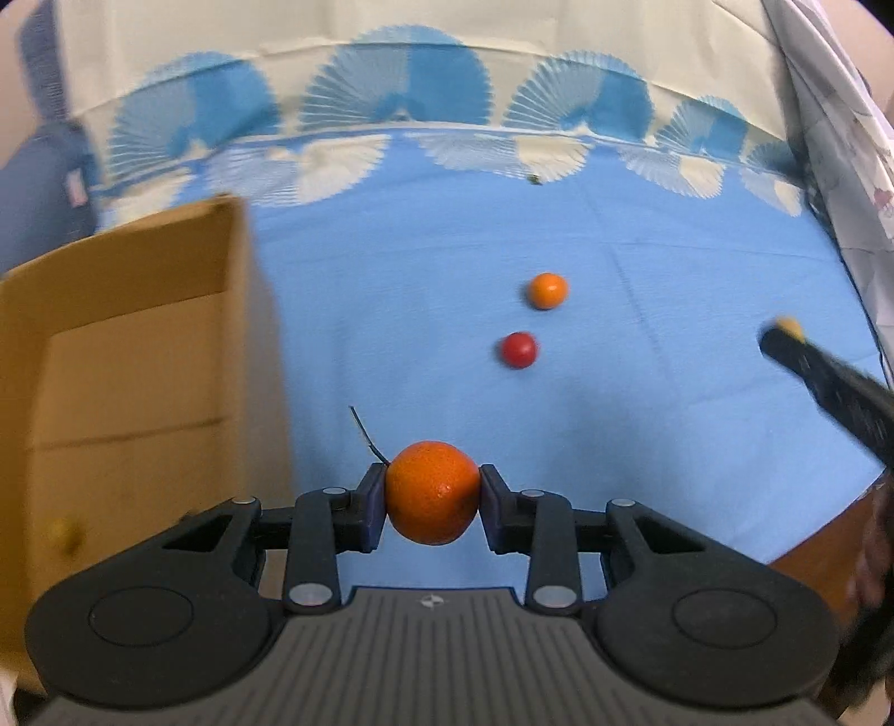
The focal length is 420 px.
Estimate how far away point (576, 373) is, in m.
0.36
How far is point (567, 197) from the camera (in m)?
0.48
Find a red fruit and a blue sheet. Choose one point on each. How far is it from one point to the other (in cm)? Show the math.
Red fruit: pixel (519, 346), depth ≈ 34.5 cm
Blue sheet: pixel (650, 396), depth ≈ 35.0 cm
Gap across the image ≈ 13.6 cm
Depth gap = 35.0 - 34.5 = 0.5 cm
Total distance = √(gap across the image² + depth gap²) = √(13.6² + 0.5²) = 13.6 cm
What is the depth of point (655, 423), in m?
0.34
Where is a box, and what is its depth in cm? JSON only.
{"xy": [144, 399], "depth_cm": 28.9}
